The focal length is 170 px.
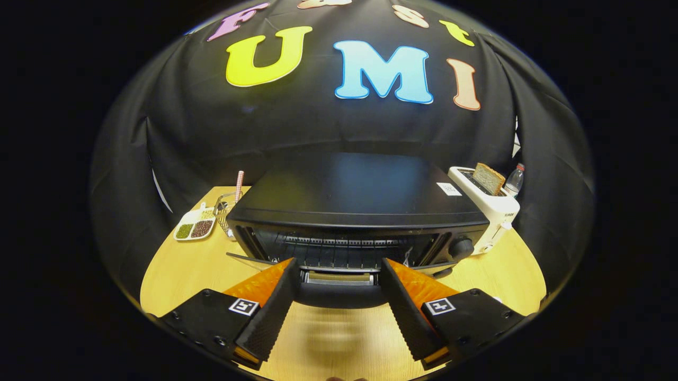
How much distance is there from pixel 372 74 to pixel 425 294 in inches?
24.74

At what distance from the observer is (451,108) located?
0.491m

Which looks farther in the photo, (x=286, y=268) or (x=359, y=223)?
(x=359, y=223)

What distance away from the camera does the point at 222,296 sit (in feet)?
0.188

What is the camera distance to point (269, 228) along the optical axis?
162 mm

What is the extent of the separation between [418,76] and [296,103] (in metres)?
0.448

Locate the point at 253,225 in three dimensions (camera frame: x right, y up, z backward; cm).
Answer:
(-9.7, -4.0, -16.2)

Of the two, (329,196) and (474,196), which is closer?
(329,196)

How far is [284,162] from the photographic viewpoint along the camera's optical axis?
305 millimetres

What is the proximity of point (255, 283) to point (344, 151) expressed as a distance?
54.1 centimetres

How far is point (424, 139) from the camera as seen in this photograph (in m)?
0.565

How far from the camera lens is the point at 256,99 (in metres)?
0.424

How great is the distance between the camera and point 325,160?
1.025 feet

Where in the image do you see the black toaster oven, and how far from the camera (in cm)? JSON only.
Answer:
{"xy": [354, 211], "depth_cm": 17.9}

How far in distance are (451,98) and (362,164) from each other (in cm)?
56.8

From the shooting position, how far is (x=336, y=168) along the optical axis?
0.280 m

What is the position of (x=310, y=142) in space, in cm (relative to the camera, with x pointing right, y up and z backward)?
(-11.1, 19.3, -54.0)
